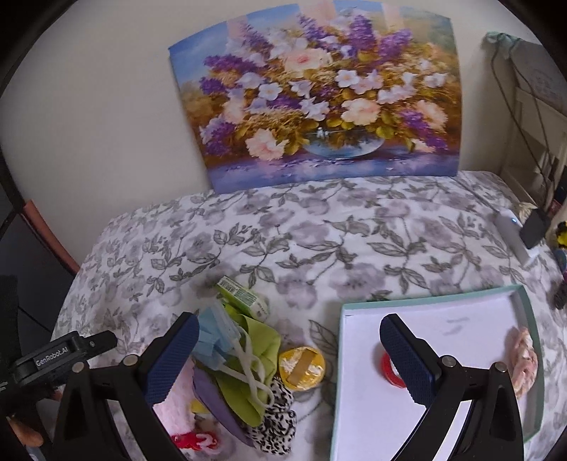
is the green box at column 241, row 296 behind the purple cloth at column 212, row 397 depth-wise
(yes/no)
Yes.
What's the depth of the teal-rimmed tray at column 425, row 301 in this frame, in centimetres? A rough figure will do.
22 centimetres, roughly.
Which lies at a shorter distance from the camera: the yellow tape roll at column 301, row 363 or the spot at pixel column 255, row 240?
The yellow tape roll at column 301, row 363.
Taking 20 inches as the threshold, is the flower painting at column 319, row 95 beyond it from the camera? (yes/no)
No.
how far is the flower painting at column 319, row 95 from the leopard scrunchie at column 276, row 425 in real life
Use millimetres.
I get 497 millimetres.
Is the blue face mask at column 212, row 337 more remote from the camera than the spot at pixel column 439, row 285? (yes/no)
No.
